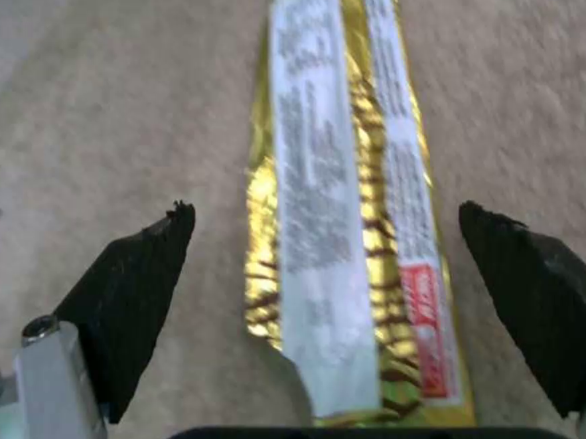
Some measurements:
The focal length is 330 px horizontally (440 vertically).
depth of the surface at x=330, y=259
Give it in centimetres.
11.7 cm
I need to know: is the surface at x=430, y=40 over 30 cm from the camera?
no
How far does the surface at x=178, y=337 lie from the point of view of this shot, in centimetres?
14.3 cm
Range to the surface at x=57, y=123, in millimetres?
205 mm
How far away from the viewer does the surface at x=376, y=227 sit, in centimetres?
11.8 cm
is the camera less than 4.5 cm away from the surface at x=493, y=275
no
